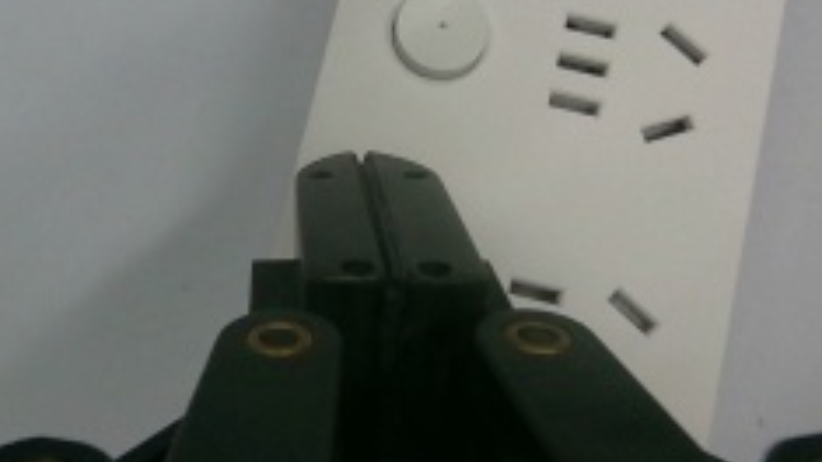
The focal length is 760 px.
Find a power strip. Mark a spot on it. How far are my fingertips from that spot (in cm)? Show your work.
Where the fingertips would meet: pixel (341, 223), depth: about 10.8 cm
Power strip: pixel (550, 54), depth: about 11.6 cm
Ahead = object depth - fingertip depth = 11.6 - 10.8 = 0.8 cm
Right of the fingertips: about 3.3 cm
Down from the fingertips: about -2.6 cm
Total distance = sqrt(ahead^2 + right^2 + down^2) = sqrt(0.8^2 + 3.3^2 + (-2.6)^2) = 4.3 cm
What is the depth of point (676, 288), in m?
0.110
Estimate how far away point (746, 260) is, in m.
0.141
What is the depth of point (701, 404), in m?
0.108
